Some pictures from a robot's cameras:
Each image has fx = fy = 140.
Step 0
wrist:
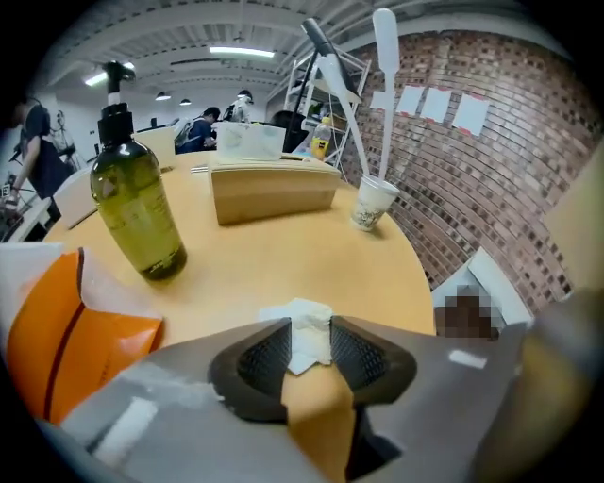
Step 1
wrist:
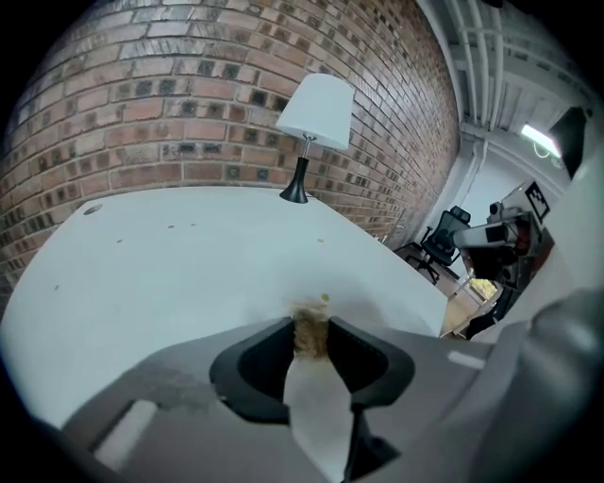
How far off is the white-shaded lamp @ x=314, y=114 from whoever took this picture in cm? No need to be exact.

26

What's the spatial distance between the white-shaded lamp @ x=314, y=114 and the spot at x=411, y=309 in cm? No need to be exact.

44

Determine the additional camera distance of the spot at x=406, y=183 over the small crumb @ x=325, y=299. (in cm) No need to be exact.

87

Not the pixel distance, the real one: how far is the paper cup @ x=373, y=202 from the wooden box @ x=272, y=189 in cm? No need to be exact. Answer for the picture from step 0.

18

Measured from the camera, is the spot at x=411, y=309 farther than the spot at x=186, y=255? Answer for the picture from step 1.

Yep.

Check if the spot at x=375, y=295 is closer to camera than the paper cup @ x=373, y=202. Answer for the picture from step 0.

Yep.

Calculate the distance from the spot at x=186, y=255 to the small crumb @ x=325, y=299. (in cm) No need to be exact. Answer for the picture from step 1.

19

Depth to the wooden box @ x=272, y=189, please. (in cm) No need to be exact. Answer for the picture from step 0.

22

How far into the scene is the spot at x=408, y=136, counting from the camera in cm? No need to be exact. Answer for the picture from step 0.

89

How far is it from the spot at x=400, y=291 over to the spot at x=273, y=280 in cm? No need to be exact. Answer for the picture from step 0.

19

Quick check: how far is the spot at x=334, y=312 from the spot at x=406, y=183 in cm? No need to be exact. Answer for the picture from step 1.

137

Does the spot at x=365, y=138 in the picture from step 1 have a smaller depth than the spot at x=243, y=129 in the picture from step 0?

Nope.

